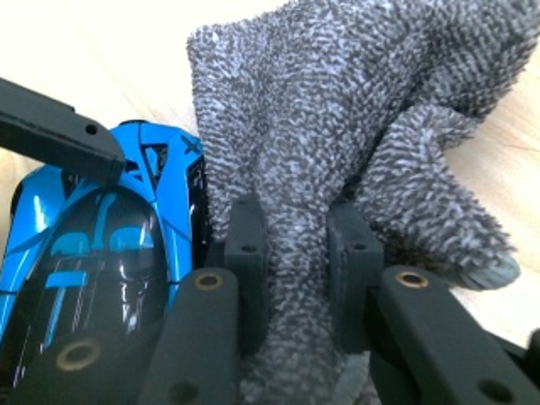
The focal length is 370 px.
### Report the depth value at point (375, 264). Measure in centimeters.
7 cm

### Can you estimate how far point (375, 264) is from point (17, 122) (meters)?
0.09 m

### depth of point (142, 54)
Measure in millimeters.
168 mm

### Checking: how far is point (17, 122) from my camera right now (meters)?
0.09 m

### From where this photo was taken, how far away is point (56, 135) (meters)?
0.09 m

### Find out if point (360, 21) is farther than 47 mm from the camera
Yes

